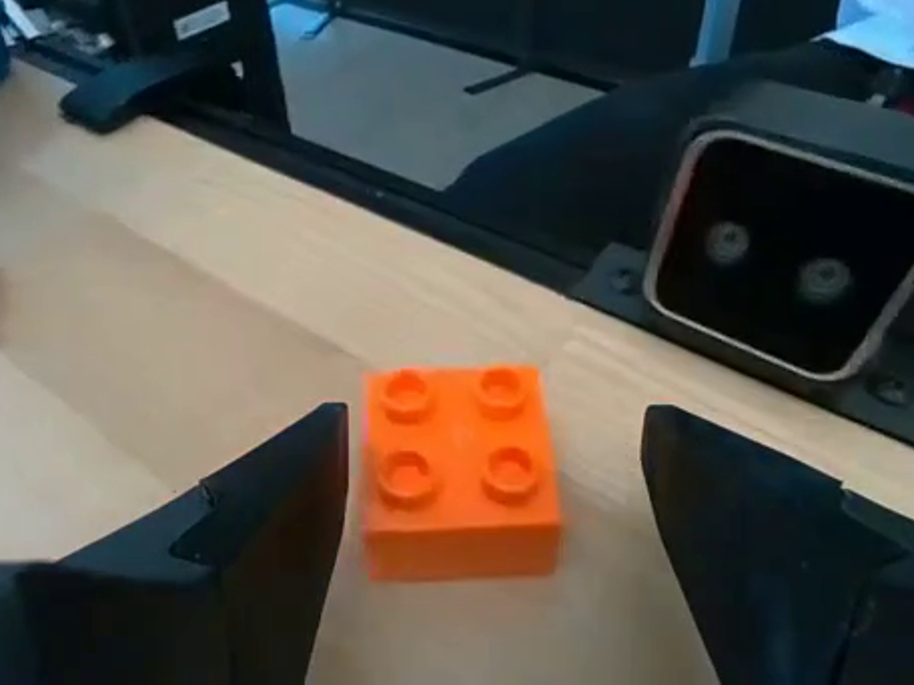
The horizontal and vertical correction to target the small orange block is 0.6 centimeters left and 0.5 centimeters down.
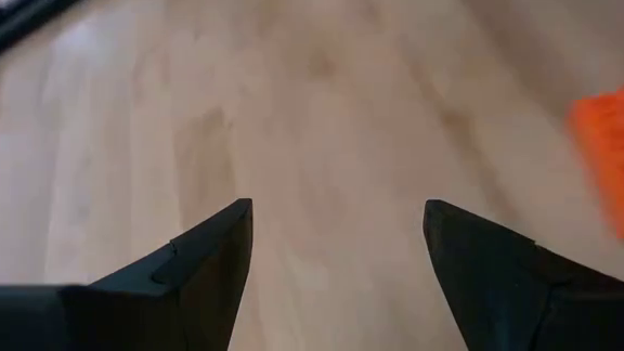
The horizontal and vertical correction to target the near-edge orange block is 12.4 centimeters right and 2.0 centimeters up.
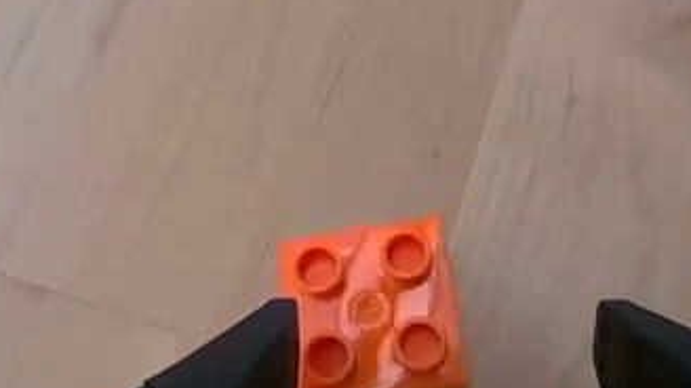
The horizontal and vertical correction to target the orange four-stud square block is 1.3 centimeters left and 0.4 centimeters up.
